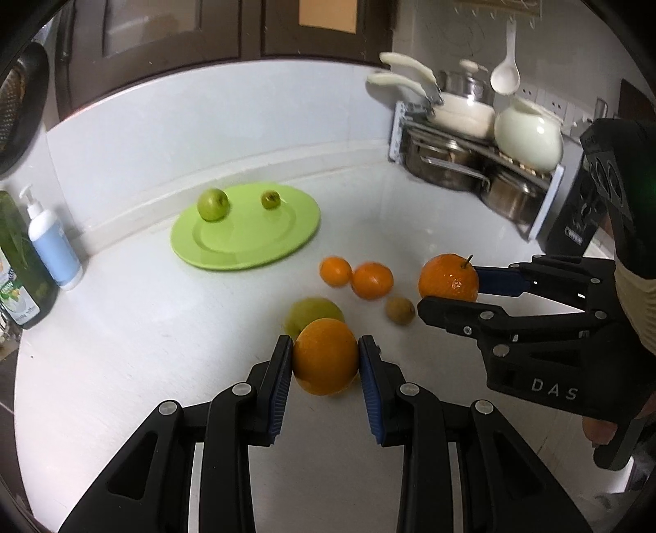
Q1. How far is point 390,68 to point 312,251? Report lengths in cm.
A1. ~59.5 cm

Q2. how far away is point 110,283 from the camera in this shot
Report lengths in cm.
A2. ~26.7 cm

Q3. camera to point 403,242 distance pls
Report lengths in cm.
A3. ~34.6 cm

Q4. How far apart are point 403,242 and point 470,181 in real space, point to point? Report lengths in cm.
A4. ~31.7 cm

